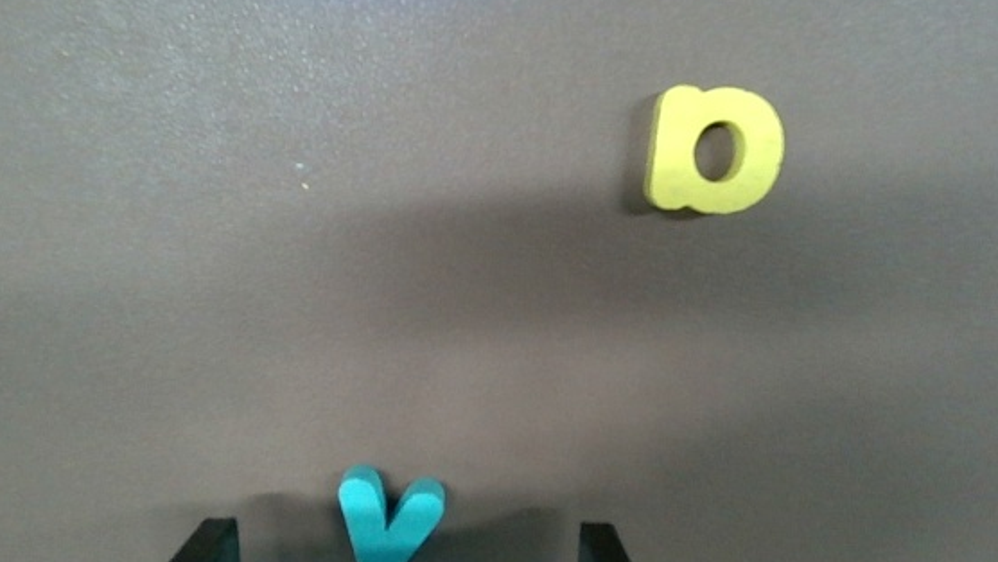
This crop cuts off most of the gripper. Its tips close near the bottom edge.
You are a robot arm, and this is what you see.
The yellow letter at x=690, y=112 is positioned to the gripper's right.
